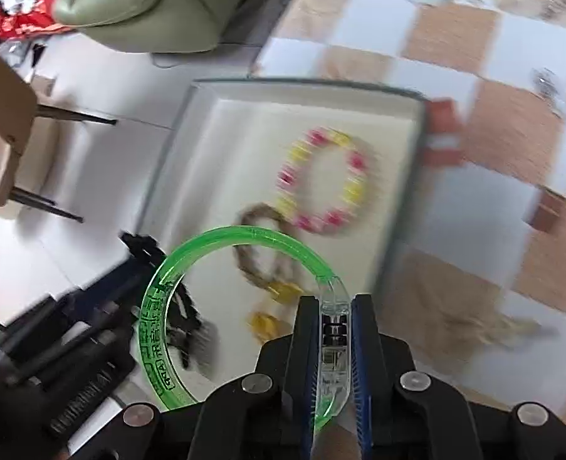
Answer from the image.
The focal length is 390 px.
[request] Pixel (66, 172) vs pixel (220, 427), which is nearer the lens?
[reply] pixel (220, 427)
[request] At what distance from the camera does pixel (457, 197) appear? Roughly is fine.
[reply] 22 cm
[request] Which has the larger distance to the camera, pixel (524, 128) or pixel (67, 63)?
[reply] pixel (67, 63)
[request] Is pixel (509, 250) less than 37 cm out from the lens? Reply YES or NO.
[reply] YES
